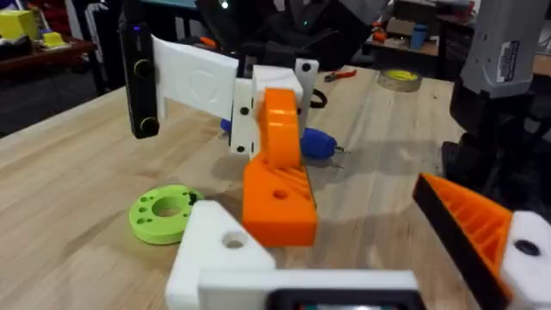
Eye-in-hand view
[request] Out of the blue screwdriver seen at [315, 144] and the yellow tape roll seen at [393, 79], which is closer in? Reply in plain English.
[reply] The blue screwdriver is nearer.
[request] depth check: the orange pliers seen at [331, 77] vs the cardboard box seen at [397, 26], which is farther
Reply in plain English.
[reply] The cardboard box, by depth.
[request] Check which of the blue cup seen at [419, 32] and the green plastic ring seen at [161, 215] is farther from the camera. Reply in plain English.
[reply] The blue cup.
